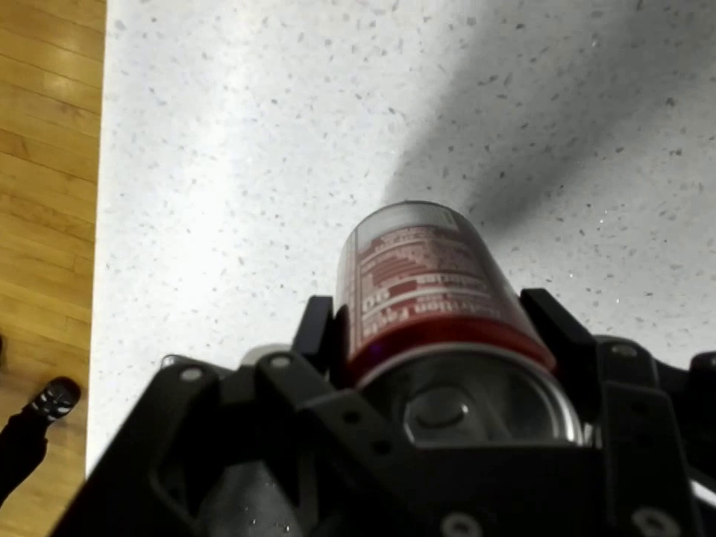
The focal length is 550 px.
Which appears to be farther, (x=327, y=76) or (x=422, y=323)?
(x=327, y=76)

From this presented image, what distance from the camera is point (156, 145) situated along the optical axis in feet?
0.751

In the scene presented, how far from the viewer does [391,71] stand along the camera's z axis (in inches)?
7.92

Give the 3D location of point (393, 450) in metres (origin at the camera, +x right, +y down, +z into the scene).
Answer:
(0.005, 0.029, 0.087)

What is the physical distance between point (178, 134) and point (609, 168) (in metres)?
0.170

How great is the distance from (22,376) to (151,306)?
1718 mm

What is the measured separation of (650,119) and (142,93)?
19.2 centimetres

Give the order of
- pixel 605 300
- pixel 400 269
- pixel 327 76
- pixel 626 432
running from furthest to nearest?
pixel 605 300, pixel 327 76, pixel 400 269, pixel 626 432

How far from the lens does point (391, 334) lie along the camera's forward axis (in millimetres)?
120

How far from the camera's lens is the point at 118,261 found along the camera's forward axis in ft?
0.870

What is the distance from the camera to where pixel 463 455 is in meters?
0.094

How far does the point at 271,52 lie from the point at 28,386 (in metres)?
1.871

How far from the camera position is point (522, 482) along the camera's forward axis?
8.9 centimetres

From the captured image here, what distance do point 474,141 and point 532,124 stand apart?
0.82 inches

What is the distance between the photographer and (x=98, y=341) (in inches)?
11.71

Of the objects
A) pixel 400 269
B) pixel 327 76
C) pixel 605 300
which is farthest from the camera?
pixel 605 300

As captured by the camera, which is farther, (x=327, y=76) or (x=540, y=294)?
(x=327, y=76)

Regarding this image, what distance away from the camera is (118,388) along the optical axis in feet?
1.032

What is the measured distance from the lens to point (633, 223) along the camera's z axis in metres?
0.222

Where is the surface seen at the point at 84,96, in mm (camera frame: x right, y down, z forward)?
(-589, -371, 1147)

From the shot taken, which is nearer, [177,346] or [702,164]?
[702,164]

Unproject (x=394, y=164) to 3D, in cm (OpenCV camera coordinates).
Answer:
(1.4, -4.2, 22.1)

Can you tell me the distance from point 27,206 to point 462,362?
148.0 centimetres
